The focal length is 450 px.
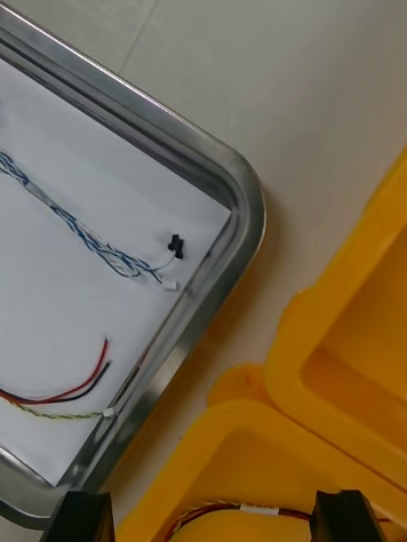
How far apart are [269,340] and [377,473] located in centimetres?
9.2

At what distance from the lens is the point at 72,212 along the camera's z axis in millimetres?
266

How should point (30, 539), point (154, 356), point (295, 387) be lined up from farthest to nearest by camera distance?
point (30, 539) > point (154, 356) > point (295, 387)

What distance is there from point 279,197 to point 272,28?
0.087 metres

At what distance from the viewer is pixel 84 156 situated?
10.22 inches

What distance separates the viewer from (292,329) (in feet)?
0.631

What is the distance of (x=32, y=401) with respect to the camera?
289 mm

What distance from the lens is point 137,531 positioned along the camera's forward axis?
0.718 feet

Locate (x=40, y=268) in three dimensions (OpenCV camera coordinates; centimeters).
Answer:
(-9.8, -0.2, 27.4)

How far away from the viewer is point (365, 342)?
0.831 ft

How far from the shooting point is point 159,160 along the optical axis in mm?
253

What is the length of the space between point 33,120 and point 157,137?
0.246ft

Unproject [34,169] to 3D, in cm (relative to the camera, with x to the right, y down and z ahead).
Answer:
(-9.8, -5.9, 26.5)

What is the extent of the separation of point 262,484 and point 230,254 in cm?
15.0

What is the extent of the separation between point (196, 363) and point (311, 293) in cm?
10.7

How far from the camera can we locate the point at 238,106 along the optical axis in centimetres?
24.5

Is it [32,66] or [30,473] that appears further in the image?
[30,473]

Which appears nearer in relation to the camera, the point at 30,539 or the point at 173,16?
the point at 173,16

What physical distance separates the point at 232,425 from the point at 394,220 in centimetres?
11.3

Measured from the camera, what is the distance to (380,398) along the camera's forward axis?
0.242 metres

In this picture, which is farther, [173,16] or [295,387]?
[173,16]

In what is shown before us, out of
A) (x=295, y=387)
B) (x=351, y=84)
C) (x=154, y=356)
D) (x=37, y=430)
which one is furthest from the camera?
(x=37, y=430)

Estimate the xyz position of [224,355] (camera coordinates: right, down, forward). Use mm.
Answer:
(13, 50, 268)
